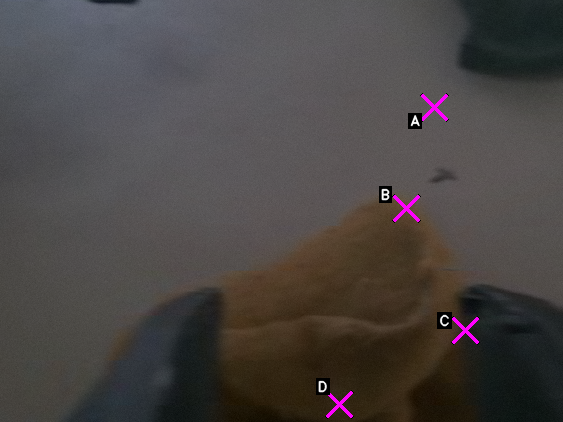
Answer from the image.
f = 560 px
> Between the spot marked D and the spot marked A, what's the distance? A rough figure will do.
15 cm
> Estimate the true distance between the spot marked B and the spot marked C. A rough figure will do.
Around 6 cm, point to point.
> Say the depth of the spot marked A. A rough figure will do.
Looks like 23 cm.
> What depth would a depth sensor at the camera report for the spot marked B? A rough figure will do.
That's 16 cm.
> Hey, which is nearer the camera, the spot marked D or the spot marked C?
The spot marked C is in front.
